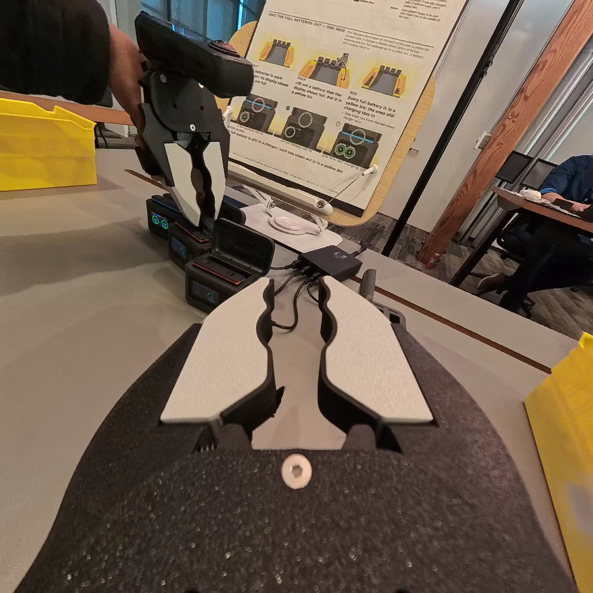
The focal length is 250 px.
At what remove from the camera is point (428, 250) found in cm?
246.6

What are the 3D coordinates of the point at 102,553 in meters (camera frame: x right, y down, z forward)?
(-0.031, 0.041, 0.040)

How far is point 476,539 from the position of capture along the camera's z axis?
0.041 metres

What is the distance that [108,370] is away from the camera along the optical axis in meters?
0.204

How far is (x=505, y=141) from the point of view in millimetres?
1905

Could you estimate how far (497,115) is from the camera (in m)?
2.796

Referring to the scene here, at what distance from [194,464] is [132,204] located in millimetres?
519

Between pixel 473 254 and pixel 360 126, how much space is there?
1.723 metres

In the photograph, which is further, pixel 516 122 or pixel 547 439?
pixel 516 122

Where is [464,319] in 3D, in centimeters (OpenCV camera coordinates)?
(28.9, 4.0, 42.8)

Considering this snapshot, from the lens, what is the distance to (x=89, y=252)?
31.3 cm

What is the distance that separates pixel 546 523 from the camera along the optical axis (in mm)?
197

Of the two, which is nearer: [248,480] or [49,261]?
[248,480]

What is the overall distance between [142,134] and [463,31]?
13.387 ft

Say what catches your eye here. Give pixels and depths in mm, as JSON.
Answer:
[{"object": "instruction board", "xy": [337, 96], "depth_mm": 367}, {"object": "black power hub", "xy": [330, 260], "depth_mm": 415}]

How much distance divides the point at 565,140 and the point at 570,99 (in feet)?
1.361

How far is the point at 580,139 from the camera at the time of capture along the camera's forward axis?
9.553ft

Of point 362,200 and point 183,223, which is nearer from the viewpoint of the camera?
point 183,223
